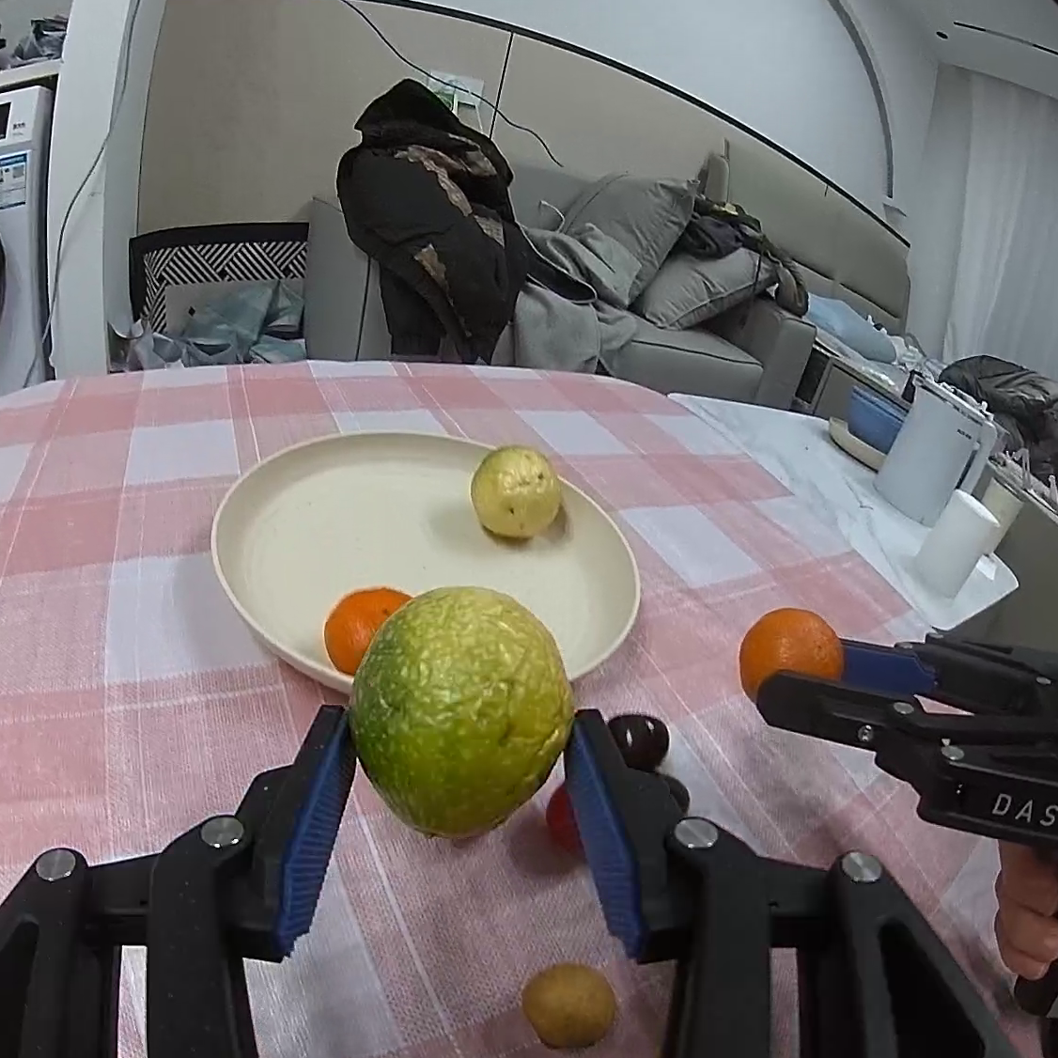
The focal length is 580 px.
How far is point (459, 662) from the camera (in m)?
0.10
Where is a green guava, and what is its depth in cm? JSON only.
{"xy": [461, 707], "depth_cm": 9.9}
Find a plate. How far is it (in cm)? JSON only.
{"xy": [287, 507], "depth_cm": 28.9}
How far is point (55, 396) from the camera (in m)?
0.37
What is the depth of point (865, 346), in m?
1.74
